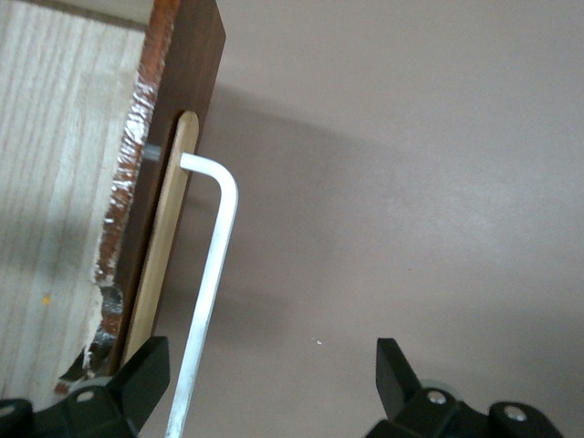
### I'd like to know the vertical offset, gripper frame, from my fingers' line to the white handle at (207, 274). Measure in mm. Just the number. Count down as positive.
-42

### which way to nudge the arm for the white handle at (207, 274), left or right
left

